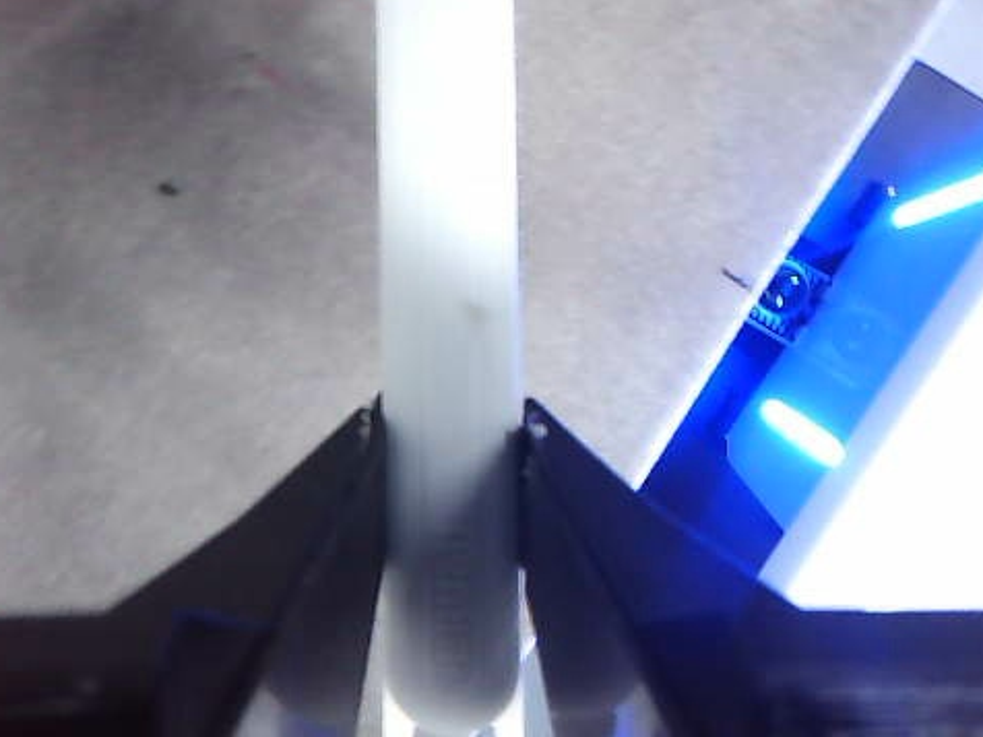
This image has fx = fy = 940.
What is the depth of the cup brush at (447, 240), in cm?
11.5
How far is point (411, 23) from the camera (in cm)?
11.3
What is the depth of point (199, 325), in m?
0.260
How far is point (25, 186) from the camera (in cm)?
26.4
